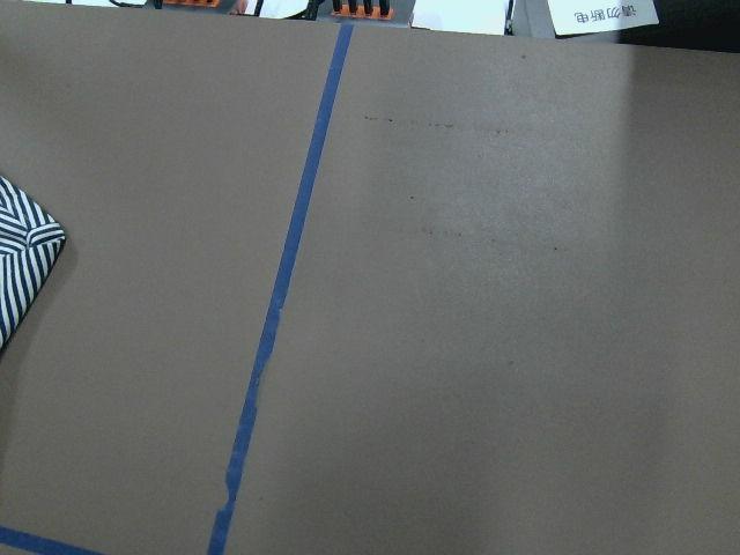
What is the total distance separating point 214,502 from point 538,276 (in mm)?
249

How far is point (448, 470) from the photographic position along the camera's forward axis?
320 millimetres

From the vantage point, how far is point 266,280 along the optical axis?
1.203 ft

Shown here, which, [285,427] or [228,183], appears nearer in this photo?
[285,427]

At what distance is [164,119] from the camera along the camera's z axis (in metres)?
0.41

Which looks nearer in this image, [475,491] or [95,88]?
[475,491]

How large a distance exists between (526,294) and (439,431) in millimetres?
103

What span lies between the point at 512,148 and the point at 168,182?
251mm

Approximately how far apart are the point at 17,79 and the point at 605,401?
509 millimetres

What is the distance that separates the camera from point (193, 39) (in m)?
0.43

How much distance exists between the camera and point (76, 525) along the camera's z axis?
33.8 centimetres

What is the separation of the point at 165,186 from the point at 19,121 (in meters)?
0.15

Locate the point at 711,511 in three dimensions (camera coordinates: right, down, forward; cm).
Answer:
(19.1, 13.2, 29.8)

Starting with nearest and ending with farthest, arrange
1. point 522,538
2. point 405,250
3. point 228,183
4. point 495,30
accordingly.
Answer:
point 522,538 → point 405,250 → point 228,183 → point 495,30

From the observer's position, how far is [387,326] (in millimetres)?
348

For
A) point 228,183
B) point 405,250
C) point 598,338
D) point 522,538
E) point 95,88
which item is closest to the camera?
point 522,538

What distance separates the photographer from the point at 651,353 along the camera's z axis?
324 mm

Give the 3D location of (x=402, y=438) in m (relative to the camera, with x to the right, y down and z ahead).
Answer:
(0.019, 0.100, 0.328)

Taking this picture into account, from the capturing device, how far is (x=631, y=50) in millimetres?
379

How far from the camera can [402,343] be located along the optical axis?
1.128 ft

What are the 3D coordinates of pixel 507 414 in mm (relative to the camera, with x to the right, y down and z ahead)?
(82, 84, 325)

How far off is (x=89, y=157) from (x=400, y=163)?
0.24 meters

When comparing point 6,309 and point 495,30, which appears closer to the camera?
point 6,309
